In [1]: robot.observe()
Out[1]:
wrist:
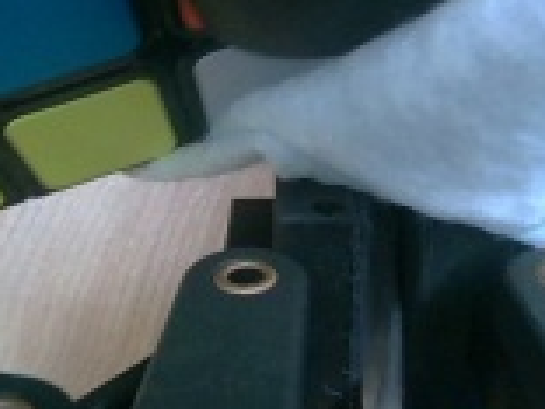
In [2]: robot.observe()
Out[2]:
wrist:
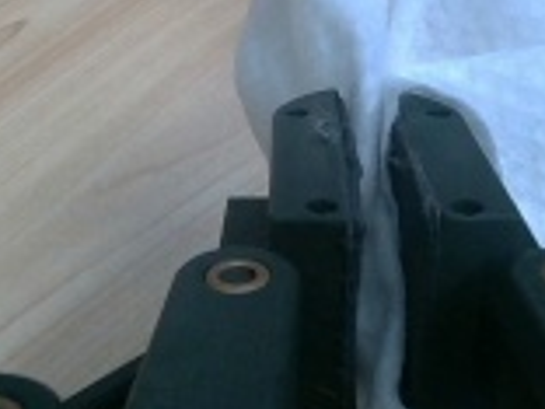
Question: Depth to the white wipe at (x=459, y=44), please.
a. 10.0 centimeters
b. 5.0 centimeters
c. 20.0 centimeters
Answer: a

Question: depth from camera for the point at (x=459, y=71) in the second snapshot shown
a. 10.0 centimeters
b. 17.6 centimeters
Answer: a

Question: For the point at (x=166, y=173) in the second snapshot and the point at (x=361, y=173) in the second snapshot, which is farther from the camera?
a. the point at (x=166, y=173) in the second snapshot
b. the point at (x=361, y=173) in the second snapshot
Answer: a

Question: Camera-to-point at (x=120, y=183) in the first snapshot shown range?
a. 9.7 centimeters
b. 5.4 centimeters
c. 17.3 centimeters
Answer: c

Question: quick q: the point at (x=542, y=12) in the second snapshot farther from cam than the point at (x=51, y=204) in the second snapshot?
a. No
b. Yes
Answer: a

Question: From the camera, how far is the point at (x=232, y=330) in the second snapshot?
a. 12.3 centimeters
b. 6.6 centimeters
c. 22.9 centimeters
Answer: b

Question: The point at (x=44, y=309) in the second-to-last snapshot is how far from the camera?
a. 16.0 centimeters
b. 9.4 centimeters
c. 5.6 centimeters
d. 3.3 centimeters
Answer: a

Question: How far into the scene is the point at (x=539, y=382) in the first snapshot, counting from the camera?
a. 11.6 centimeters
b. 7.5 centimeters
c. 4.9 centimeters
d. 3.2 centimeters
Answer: b

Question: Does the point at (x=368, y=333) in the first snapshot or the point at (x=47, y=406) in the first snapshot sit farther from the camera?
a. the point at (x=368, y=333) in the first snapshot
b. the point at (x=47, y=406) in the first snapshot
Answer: a

